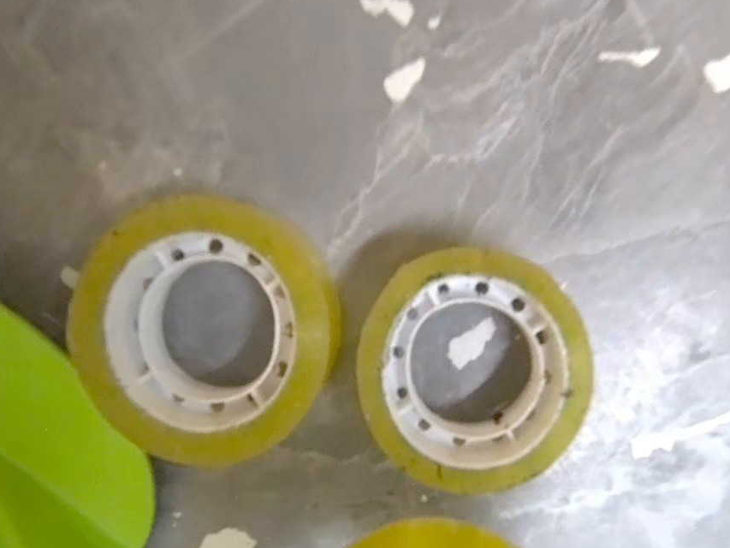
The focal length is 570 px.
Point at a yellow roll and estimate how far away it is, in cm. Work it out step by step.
Location: (191, 421)
Edge pixels: (82, 269), (320, 389)
Apparent span = √((320 − 82)² + (389 − 269)²) = 267 px
True span ≈ 4.9 cm
Depth = focal length × true span / apparent span = 570 × 4.9 / 267 = 10.5 cm
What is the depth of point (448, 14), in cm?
11.9
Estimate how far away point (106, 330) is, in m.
0.107
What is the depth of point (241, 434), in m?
0.110
